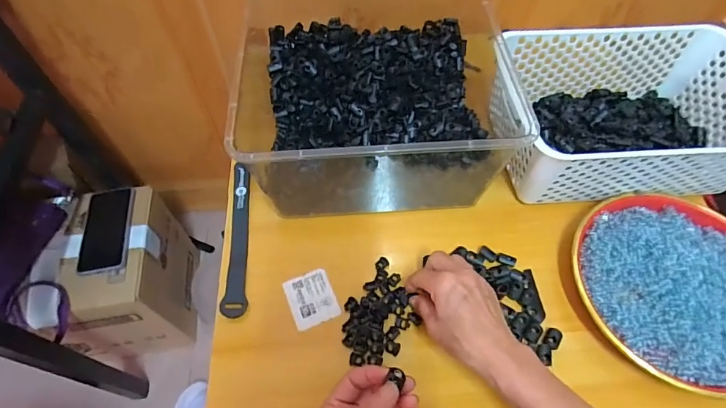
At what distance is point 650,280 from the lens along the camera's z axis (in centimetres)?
44.5

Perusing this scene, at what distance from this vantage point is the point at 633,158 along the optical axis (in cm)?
43.8

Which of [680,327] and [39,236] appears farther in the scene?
[39,236]

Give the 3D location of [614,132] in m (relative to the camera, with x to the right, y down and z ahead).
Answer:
(0.320, -0.091, 0.530)

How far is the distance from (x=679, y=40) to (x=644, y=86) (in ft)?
0.233

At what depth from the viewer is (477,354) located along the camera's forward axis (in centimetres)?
34.7

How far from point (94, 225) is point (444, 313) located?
67.7 cm

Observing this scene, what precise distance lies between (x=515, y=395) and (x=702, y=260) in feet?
0.952

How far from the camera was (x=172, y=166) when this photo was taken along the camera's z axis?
0.900m

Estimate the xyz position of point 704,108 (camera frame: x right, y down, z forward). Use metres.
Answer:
(0.461, -0.129, 0.562)

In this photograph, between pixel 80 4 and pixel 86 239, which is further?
pixel 86 239

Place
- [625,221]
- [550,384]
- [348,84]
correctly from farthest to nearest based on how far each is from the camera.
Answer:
[348,84] → [625,221] → [550,384]

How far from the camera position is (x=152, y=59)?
2.368 ft

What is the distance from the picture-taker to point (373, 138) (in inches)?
20.68

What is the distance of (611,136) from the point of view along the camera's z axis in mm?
525

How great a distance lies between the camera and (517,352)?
348mm

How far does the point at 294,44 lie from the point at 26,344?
58.4 centimetres

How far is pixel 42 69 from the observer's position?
2.203 ft

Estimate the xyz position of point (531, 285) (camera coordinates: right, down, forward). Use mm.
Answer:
(186, 90, 460)

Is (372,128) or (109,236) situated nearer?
(372,128)

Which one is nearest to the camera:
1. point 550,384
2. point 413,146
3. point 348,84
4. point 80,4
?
point 550,384

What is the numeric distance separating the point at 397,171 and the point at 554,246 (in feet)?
0.674

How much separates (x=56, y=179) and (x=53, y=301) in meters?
0.238
